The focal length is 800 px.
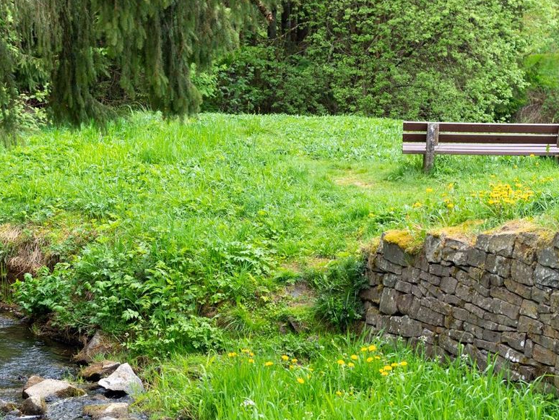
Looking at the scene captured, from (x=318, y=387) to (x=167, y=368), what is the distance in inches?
83.9

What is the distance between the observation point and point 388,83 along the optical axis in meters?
23.0

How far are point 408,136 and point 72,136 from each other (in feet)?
23.4

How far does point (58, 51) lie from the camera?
18.4 ft

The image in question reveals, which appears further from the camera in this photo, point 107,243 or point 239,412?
point 107,243

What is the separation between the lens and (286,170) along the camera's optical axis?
12.8 metres

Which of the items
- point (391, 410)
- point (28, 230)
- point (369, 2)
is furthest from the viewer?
point (369, 2)

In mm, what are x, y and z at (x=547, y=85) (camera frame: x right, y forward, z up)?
(8704, 26429, 4038)

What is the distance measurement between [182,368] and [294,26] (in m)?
19.1

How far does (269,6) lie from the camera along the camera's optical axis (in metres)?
5.62

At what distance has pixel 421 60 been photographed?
2325 cm

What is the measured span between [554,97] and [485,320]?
2043 centimetres

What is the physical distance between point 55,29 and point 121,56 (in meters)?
0.57

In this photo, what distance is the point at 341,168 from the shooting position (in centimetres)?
1327

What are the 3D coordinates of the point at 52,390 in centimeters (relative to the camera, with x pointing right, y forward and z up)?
(-228, 799, -180)

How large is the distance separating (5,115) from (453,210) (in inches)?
175

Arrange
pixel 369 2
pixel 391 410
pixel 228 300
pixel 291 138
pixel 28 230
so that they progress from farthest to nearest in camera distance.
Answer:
pixel 369 2, pixel 291 138, pixel 28 230, pixel 228 300, pixel 391 410

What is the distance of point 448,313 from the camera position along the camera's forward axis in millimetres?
7591

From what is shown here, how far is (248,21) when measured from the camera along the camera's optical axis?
230 inches

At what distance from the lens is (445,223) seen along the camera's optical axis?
806cm

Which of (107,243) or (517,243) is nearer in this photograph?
(517,243)

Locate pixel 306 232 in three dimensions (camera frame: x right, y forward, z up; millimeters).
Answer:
(345, 10270, -287)

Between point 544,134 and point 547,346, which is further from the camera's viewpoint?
point 544,134
